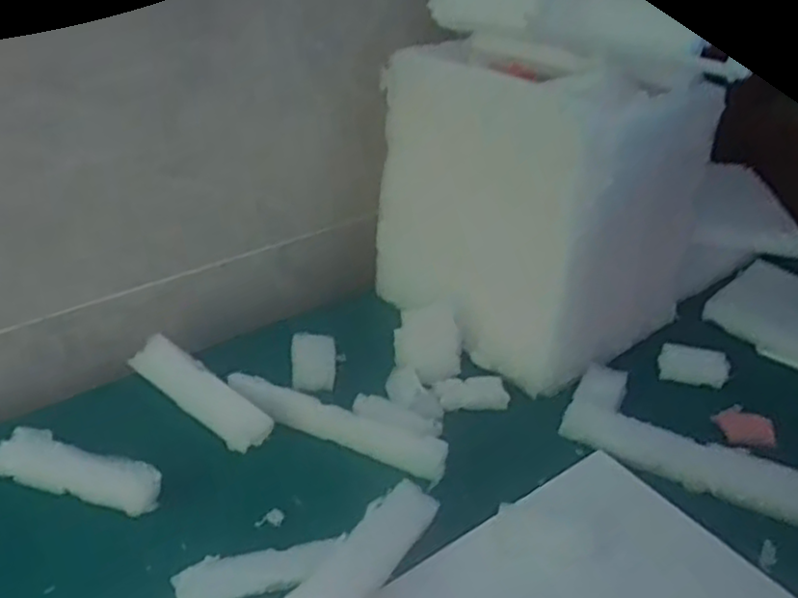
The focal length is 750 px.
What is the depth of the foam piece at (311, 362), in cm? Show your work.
Edges: (313, 334), (313, 392)
True size ≈ 4.7 cm
Size in pixels = 392 − 334 = 58 px
Depth = focal length × true size ÷ size in pixels = 750 × 4.7 ÷ 58 = 60.8 cm
